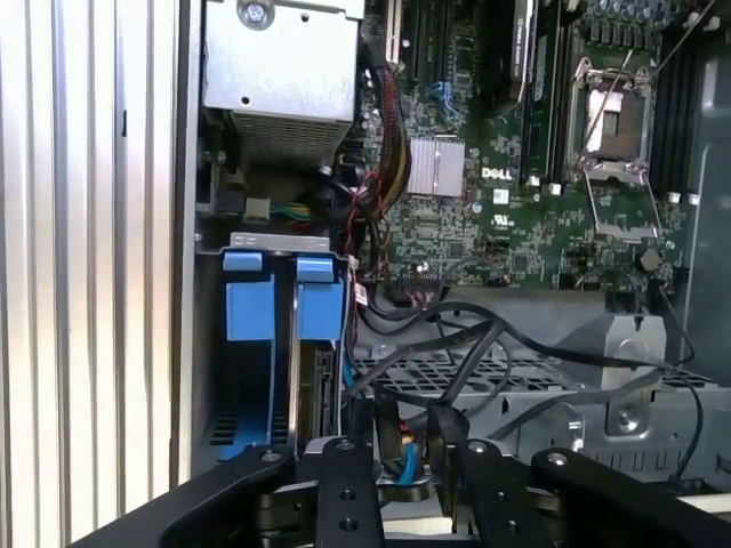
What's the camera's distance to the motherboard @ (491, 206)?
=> 369 millimeters
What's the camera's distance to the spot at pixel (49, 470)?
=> 332 millimeters
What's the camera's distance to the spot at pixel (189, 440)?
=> 193 millimeters
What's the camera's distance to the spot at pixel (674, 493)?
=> 321 millimeters
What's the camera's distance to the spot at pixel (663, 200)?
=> 395 millimeters
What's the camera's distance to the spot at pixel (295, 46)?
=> 190 millimeters
